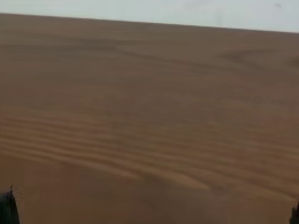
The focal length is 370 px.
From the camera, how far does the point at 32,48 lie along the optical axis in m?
0.562

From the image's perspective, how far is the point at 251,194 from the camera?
1.044 ft

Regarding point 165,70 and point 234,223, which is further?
point 165,70

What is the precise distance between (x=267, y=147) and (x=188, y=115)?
9.1 cm

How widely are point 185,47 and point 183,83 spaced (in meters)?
0.101

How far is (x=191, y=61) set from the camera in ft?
1.683

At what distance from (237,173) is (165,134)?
0.085 metres

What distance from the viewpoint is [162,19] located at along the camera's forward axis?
619mm

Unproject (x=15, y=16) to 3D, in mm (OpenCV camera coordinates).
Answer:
(-244, -175, 672)

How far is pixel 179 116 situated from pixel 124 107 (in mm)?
65

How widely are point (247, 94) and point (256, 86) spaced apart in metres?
0.023

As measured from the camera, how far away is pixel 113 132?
15.46 inches

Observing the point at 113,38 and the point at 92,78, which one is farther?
the point at 113,38

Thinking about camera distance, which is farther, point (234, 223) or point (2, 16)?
point (2, 16)

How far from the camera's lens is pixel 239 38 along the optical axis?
1.857 feet

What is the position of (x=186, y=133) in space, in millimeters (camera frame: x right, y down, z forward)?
(38, 22, 386)

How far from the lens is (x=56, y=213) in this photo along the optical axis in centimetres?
31.2

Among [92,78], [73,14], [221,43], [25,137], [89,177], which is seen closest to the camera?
[89,177]

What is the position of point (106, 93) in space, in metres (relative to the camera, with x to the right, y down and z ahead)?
(-0.052, -0.023, 0.453)

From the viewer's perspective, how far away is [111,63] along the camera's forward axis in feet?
1.690

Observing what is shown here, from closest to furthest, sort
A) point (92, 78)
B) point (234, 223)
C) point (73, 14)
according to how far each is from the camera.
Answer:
point (234, 223) < point (92, 78) < point (73, 14)

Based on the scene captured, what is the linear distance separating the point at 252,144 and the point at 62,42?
345mm

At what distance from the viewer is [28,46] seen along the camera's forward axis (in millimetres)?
570
